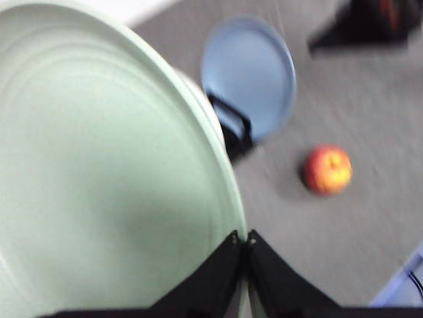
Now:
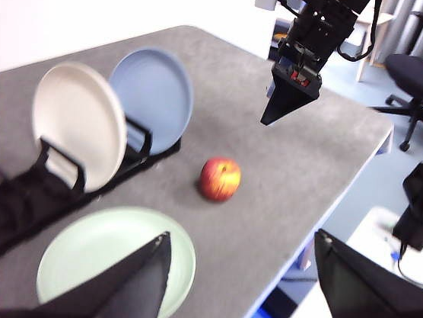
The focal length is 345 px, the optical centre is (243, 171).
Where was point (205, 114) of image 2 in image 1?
[310, 71]
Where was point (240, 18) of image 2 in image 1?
out of view
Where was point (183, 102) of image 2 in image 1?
[283, 83]
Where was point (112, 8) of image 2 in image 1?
out of view
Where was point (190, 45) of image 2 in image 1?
out of view
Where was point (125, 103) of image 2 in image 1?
[222, 81]
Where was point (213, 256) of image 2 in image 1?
[318, 261]
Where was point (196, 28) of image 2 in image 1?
out of view
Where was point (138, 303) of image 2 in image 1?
on the gripper
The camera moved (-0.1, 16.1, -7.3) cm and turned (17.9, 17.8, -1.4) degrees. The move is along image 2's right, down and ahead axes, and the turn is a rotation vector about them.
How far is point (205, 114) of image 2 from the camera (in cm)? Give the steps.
Same point in image 1: (310, 71)
Lens distortion: small
Corrected for the turn = (310, 71) rotated by (-17.9, -17.8, 1.4) degrees = (201, 183)
Shift in y = 183 - 114 = 69 px
Pixels from centre = 183 - 171 = 12 px
Depth = (focal length * move down - pixels from centre * move ahead) / shift = (345 * 16.1 - 12 * (-7.3)) / 69 = (5554.5 - (-87.6)) / 69 = 5642.1 / 69 = 81.8 cm
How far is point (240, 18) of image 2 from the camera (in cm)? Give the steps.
Same point in image 1: out of view, so can't triangulate
Depth ≈ 144.8 cm
